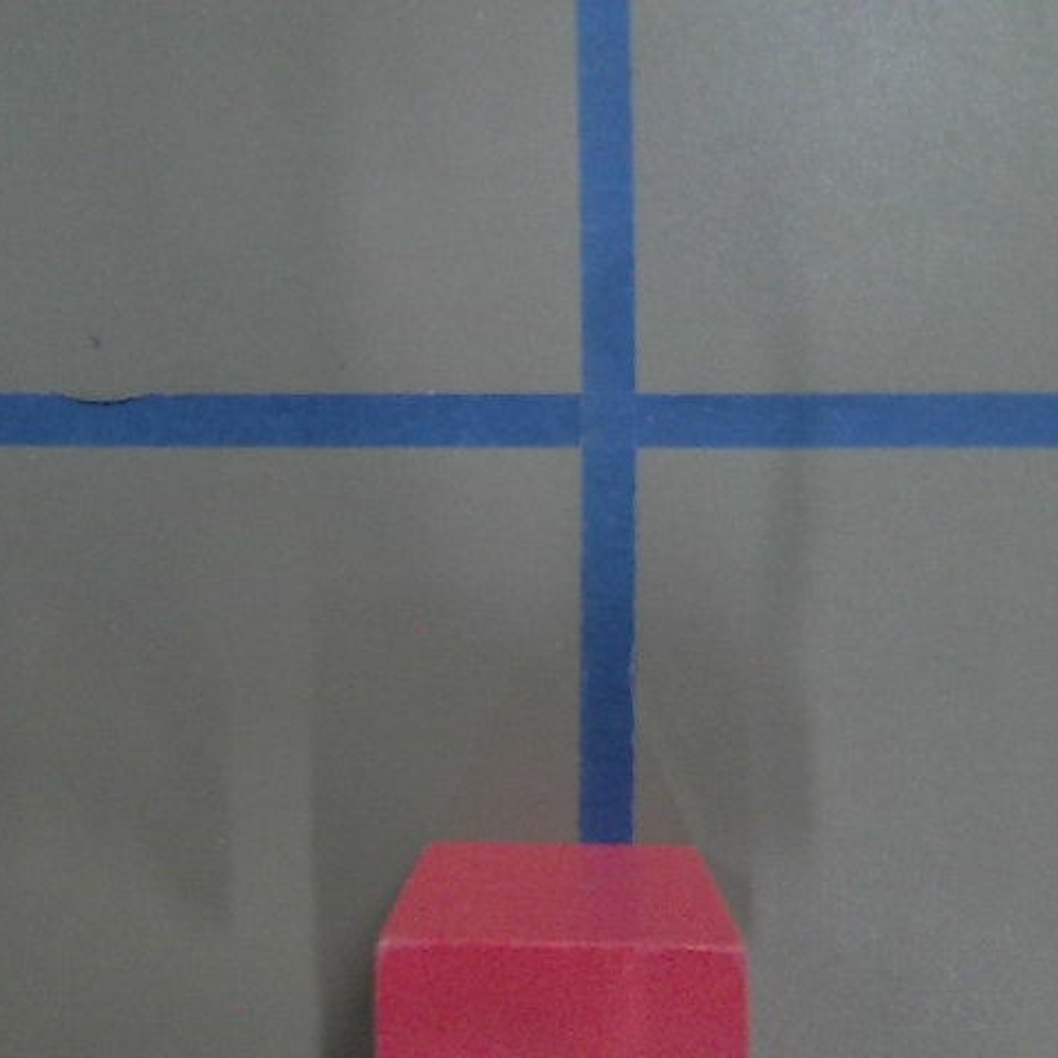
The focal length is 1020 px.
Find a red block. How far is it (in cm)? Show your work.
Position in the image: (519, 948)
Edges: (378, 951), (743, 951)
Apparent size = 743 - 378 = 365 px
Real size ≈ 4.8 cm
Depth = focal length × real size / apparent size = 1020 × 4.8 / 365 = 13.4 cm
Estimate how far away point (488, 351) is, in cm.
19.1
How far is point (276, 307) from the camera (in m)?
0.194
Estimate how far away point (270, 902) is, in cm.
19.0
